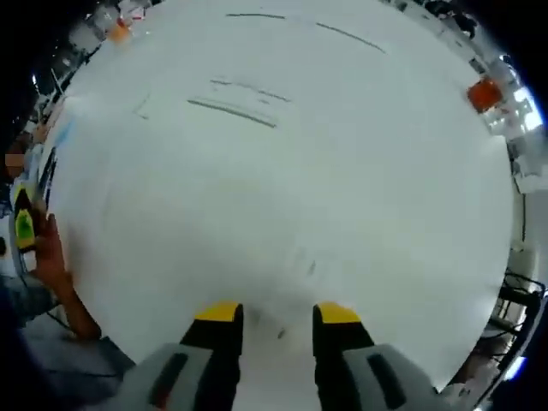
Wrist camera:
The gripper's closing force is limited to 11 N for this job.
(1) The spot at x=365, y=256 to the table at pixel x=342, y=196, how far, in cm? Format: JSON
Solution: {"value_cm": 5.1}
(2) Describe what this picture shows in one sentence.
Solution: A fisheye view looks down on a mostly bare white surface with a few dark marks, with two black gripper fingers with yellow parts at the bottom, a person's arm at the left and clutter around the edges.
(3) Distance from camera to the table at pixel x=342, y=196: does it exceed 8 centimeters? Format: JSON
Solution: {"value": true}
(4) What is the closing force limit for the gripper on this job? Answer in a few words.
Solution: 11 N
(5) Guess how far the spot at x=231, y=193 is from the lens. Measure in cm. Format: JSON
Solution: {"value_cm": 13.3}
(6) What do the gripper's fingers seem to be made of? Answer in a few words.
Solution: Probably plastic or rubber
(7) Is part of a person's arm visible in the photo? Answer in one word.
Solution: Yes
